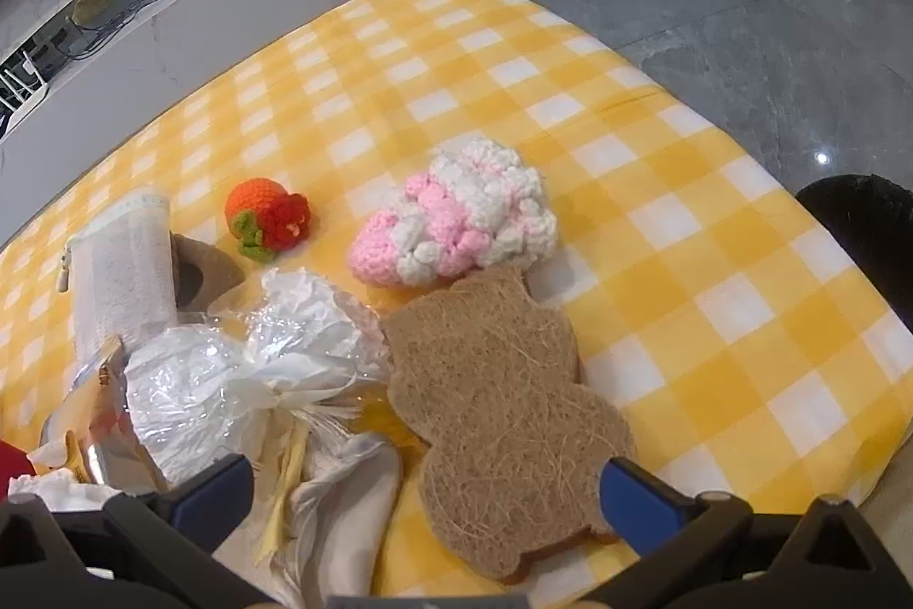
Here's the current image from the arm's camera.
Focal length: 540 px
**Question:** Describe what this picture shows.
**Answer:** A gripper with dark jaws and blue pads is over a table with a yellow and white checked cloth, which holds a brown fibrous board with a wavy outline, pink and white crochet, a small orange and red crochet piece, a pale mesh pouch and some clear and white wrapping.

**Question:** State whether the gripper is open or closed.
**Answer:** It is open.

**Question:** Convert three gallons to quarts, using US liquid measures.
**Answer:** Three US gallons is 12 quarts.

**Question:** In this image, is the orange crochet fruit near (267, 217) narrower than 2.6 inches?
**Answer:** Yes

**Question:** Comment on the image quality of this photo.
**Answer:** The photo is evenly lit but somewhat soft, with fine detail smeared.

**Question:** Depth reading at the orange crochet fruit near (267, 217) in inches? Just the number.
**Answer:** 11.6

